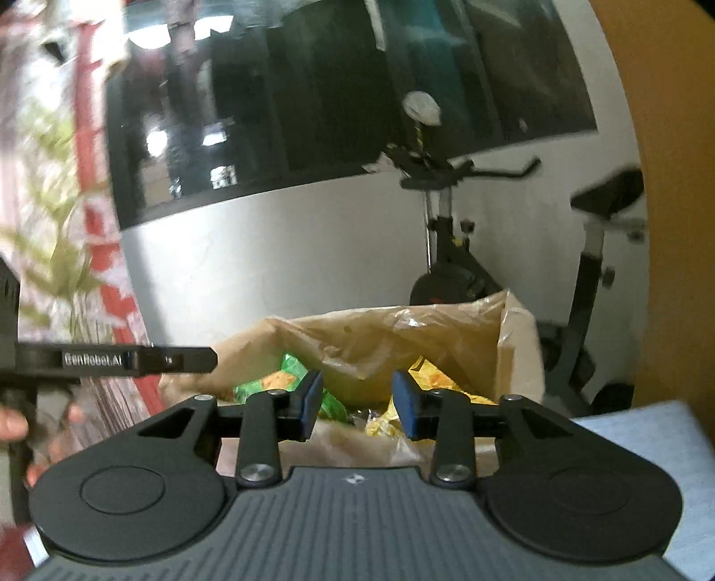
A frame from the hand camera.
Report the depth value at the spot at (110, 87). Answer: 0.96 meters
Report the depth value at the spot at (366, 95). Answer: 1.57 meters
Report the depth value at the spot at (348, 42). Answer: 1.51 meters
Report the depth value at the spot at (400, 281). Answer: 1.57 meters
Report the depth value at the spot at (322, 152). Answer: 1.48 meters
